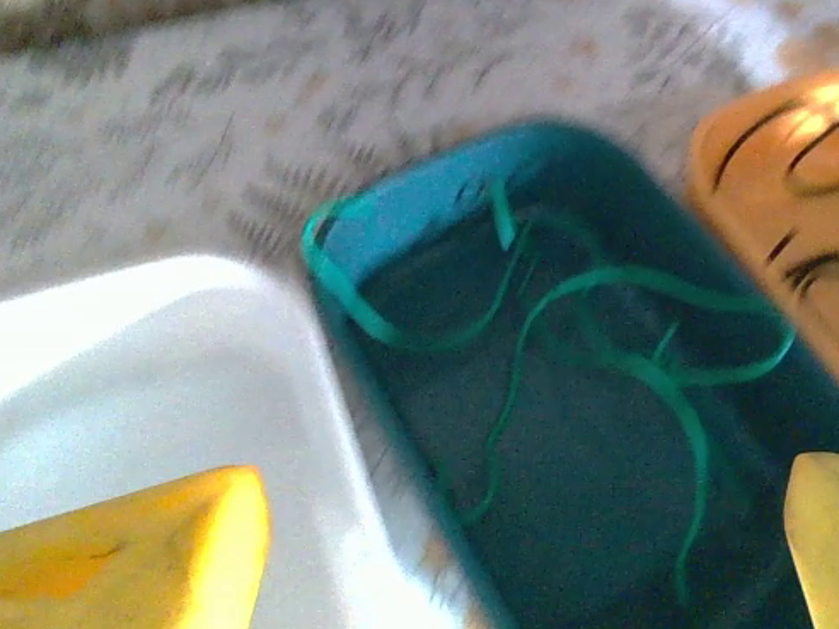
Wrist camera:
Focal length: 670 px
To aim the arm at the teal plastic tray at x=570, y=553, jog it 21 mm right and 164 mm down.
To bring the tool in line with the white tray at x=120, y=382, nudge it left.
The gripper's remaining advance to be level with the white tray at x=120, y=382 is 165 mm.
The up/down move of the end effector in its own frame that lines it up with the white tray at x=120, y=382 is 106 mm down.
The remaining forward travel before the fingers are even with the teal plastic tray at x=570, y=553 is 126 mm.
